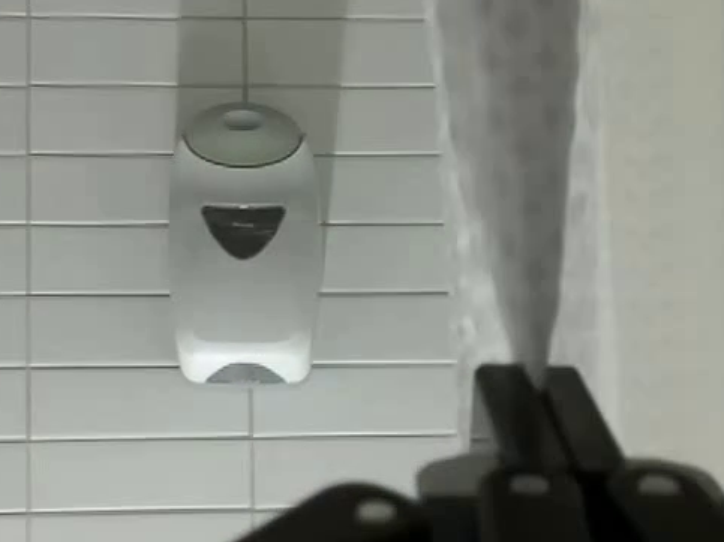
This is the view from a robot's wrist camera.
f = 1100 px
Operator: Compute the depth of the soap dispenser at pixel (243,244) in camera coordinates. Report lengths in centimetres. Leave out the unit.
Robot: 105.5
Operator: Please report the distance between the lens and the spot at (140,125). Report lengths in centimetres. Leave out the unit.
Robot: 113.2
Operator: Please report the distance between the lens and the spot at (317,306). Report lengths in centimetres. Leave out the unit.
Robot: 108.8
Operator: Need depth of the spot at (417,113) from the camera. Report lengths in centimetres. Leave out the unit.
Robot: 115.6
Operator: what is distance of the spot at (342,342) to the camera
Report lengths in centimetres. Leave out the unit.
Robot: 112.9
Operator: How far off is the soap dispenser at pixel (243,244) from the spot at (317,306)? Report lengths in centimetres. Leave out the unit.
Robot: 9.7
